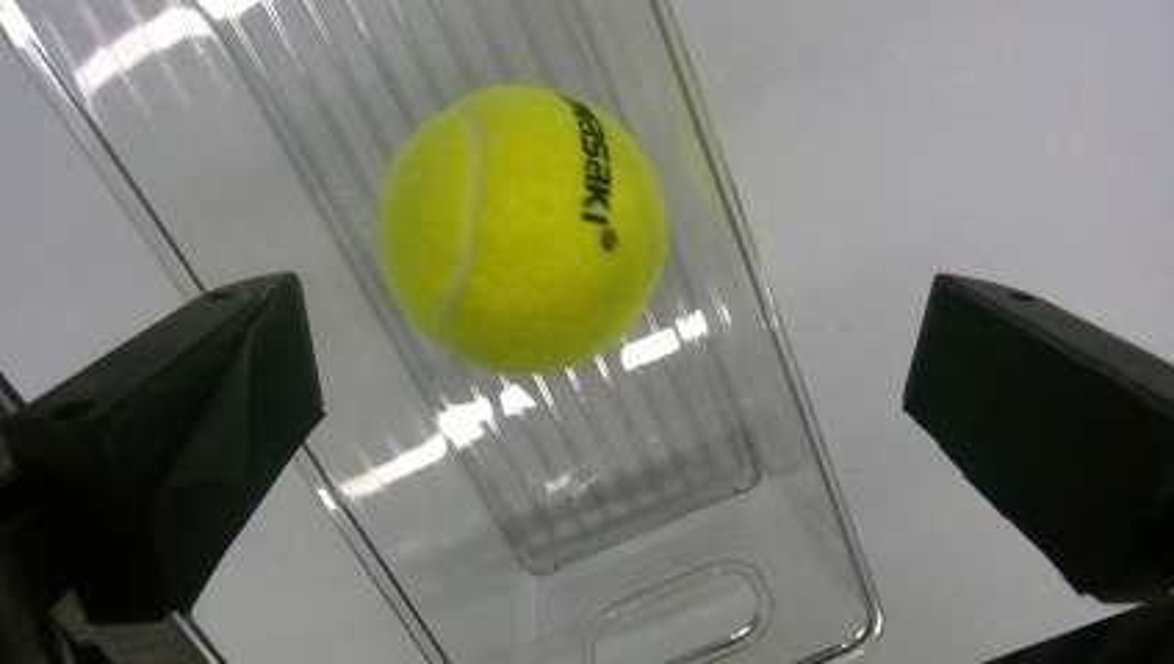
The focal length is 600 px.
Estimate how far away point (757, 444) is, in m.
0.208
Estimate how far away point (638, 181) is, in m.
0.123
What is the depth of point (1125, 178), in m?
0.191
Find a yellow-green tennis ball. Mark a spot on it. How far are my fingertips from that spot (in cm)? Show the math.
Where the fingertips would meet: at (613, 306), depth ≈ 10.8 cm
Yellow-green tennis ball: at (527, 236), depth ≈ 11.4 cm
Ahead = object depth − fingertip depth = 11.4 − 10.8 = 0.6 cm
Right of the fingertips ≈ -1.6 cm
Down from the fingertips ≈ -1.4 cm
Distance = √(ahead² + right² + down²) = √(0.6² + (-1.6)² + (-1.4)²) = 2.2 cm
